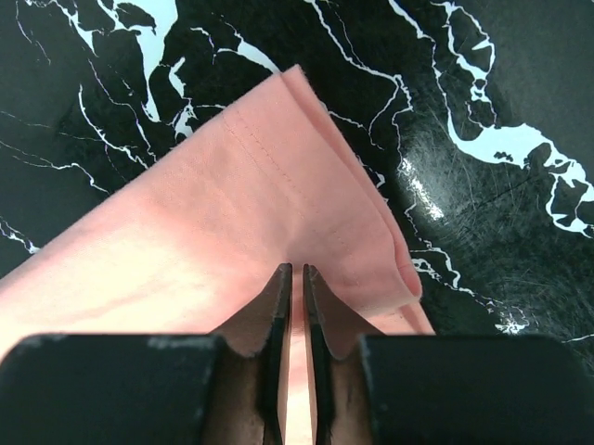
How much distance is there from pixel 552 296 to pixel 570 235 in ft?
0.09

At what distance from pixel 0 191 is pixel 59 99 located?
60 mm

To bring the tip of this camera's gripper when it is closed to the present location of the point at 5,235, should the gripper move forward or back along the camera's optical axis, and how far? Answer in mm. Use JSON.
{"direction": "forward", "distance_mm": 29}

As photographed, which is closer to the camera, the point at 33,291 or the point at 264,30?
the point at 264,30

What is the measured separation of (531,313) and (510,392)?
14.8 centimetres

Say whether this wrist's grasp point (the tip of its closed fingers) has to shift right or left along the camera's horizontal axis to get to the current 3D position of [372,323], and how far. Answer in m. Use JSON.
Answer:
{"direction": "right", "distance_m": 0.033}

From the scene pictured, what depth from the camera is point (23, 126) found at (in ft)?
0.50

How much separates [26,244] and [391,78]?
0.19m

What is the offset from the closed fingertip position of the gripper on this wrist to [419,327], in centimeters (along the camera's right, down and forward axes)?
(5.4, 2.5, 1.0)

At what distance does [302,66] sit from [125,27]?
0.07 m

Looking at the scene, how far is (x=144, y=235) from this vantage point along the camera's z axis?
15.5cm

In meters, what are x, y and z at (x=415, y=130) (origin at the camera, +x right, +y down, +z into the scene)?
(0.041, -0.035, 0.131)

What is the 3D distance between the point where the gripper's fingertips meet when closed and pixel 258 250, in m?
0.02

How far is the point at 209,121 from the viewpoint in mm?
136

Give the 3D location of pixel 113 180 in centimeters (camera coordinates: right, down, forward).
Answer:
(-8.1, -2.0, 15.7)

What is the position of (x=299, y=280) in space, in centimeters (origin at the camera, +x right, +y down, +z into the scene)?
(-0.1, 2.3, 15.3)

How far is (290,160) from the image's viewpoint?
13.4 centimetres

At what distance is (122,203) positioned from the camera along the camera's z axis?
0.495 feet

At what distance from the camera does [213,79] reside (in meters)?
0.13

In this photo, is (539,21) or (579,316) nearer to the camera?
(539,21)

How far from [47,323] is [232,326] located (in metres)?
0.15

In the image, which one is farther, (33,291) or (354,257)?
(33,291)

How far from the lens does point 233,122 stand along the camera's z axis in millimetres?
132

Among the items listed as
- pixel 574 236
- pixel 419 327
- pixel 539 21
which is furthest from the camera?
pixel 419 327

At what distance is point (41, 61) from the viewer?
141 millimetres

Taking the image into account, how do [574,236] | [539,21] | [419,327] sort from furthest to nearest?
[419,327], [574,236], [539,21]

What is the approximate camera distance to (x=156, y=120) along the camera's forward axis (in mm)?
144
